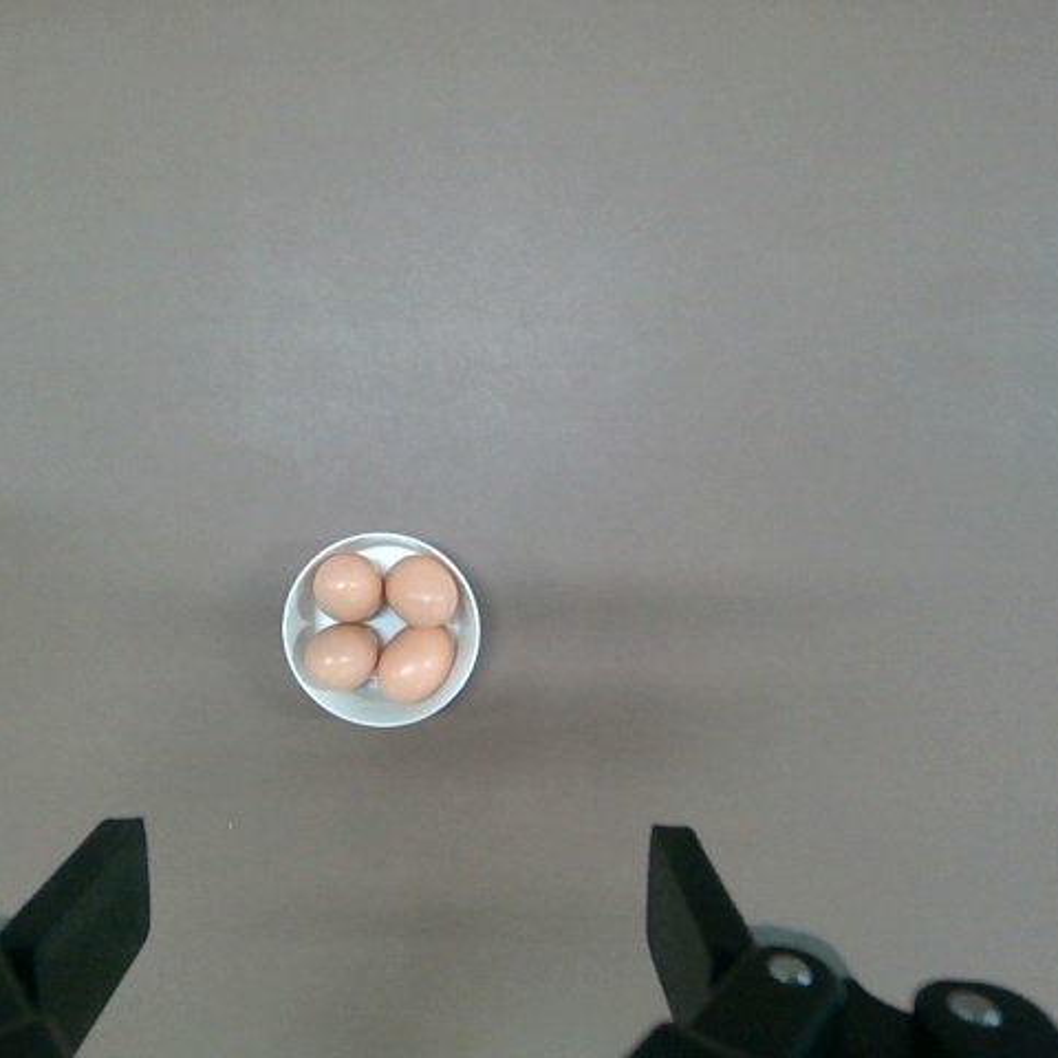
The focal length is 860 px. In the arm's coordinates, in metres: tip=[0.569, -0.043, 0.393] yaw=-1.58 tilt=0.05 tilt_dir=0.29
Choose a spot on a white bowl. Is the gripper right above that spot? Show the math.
White bowl: at (364, 706)
Spot straight below the gripper: (446, 593)
Gap right in the image ≈ -0.052 m
Gap up in the image ≈ -0.073 m
Image right, in the arm's axes = (cos(yaw), sin(yaw)) = (cos(-1.58), sin(-1.58)) = (-0.009, -1.000)
Image up, in the arm's axes = (-sin(yaw), cos(yaw)) = (1.000, -0.009)
Move = gap right * image right + gap up * image up = -0.052 * (-0.009, -1.000) + (-0.073) * (1.000, -0.009) = (-0.073, 0.053) m
New position = tip + move = (0.569, -0.043) + (-0.073, 0.053) = (0.496, 0.010) m
Distance to move = sqrt((-0.073)^2 + 0.053^2) = 0.090 m
Lined up (within 0.02 m)? 0.090 >= 0.02, so no
